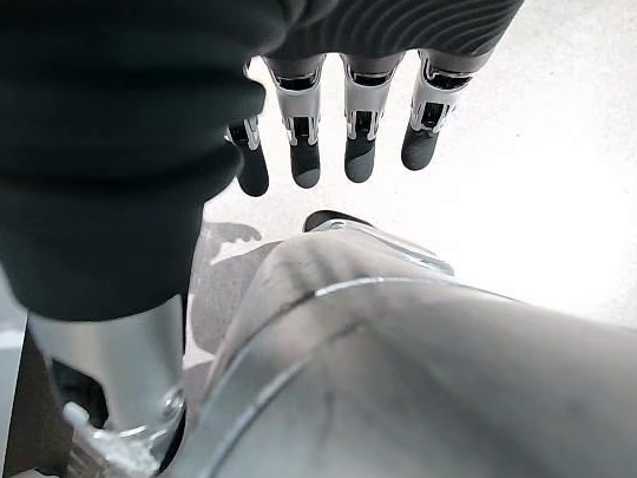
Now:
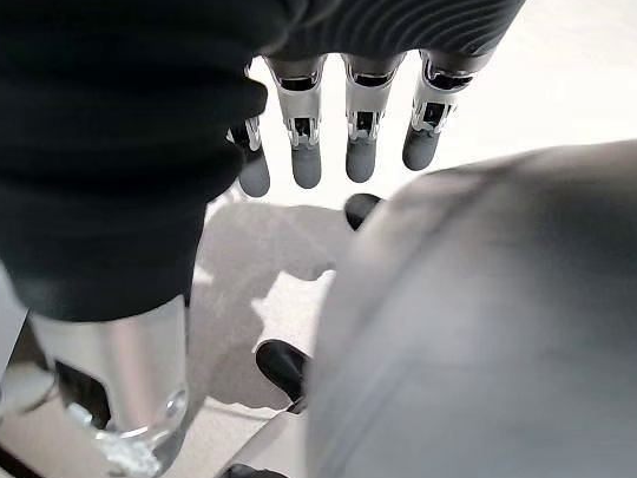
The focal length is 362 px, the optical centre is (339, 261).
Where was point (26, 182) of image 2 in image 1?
on the gripper
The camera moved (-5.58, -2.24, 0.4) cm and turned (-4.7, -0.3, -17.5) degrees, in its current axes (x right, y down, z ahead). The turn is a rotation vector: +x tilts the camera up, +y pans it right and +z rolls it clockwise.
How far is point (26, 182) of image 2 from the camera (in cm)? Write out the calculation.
Match in image 1: it moves with the camera, so can't triangulate
Estimated depth ≈ 4.5 cm
